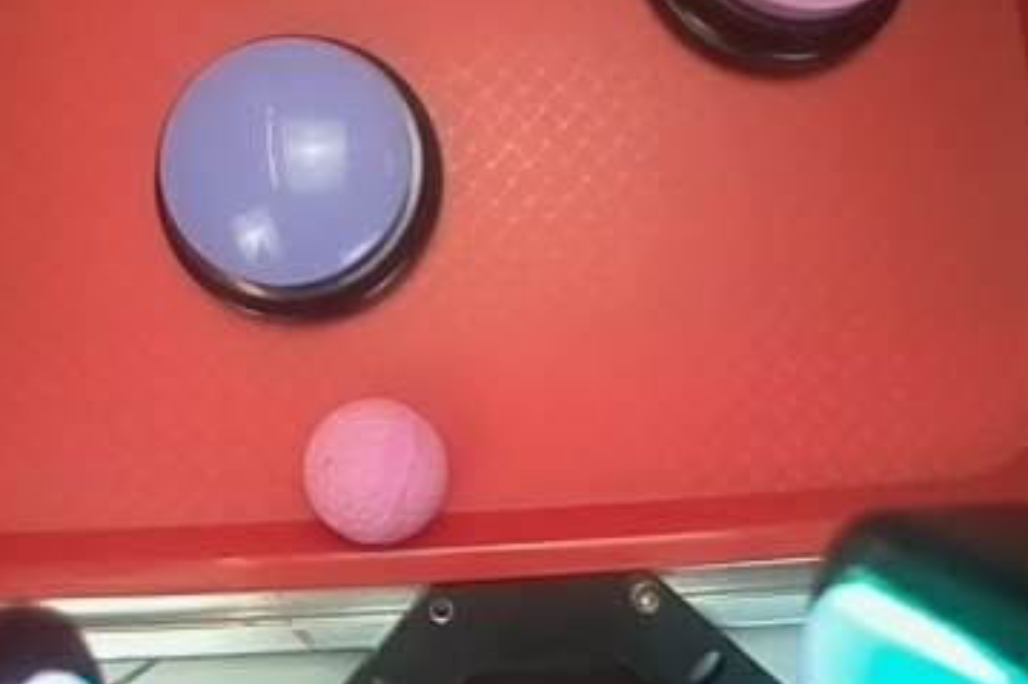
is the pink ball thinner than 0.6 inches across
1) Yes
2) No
2

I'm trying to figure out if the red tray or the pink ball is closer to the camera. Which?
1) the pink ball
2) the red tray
1

